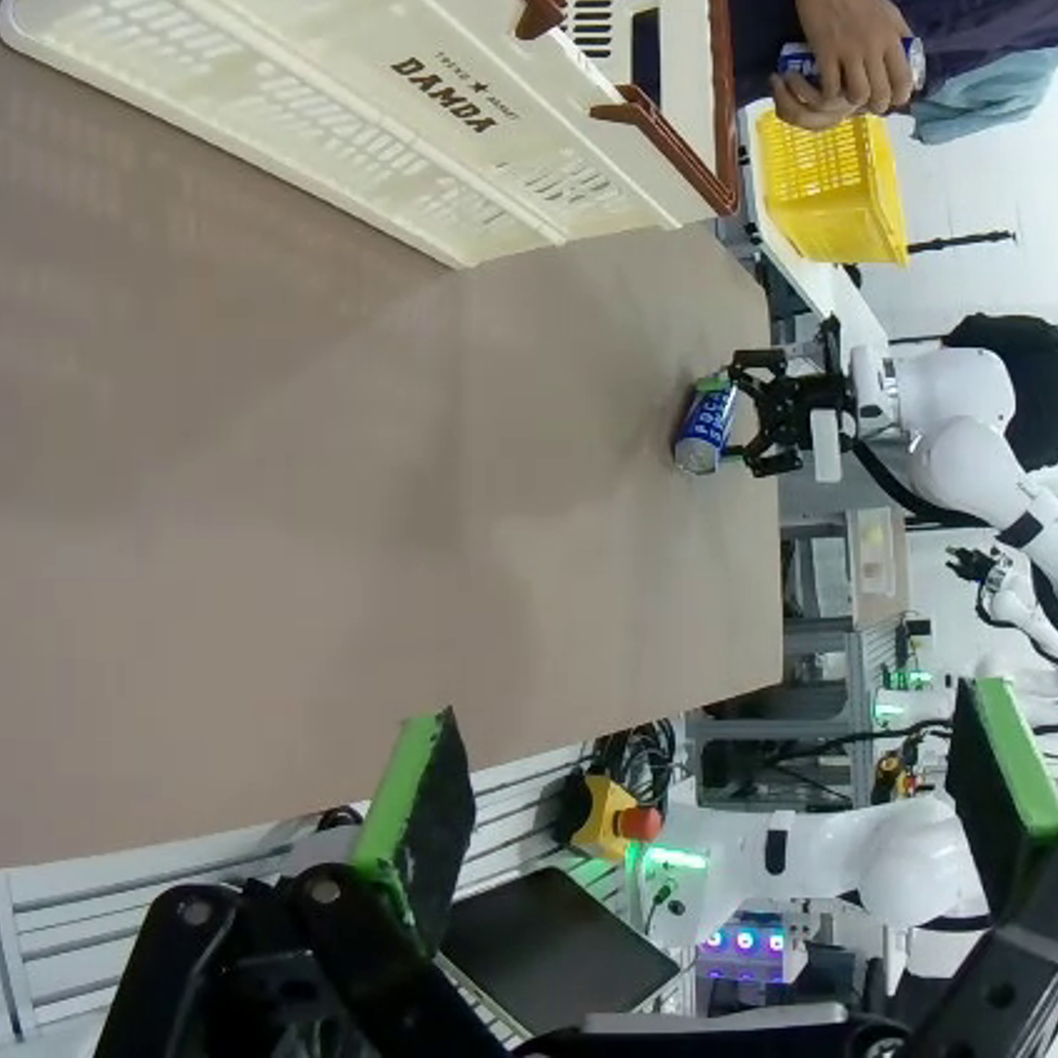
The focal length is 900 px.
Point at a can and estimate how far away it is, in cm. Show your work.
Location: (701, 438)
Endpoints: (692, 470), (721, 382)
Size in pixels = sqrt((721 - 692)^2 + (470 - 382)^2) = 93 px
Physical size: about 10.3 cm
Distance = focal length * physical size / size in pixels = 900 * 10.3 / 93 = 99.7 cm
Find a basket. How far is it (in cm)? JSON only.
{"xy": [391, 31], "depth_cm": 33.5}
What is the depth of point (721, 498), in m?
1.10
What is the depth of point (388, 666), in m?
0.52
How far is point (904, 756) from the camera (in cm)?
284.6
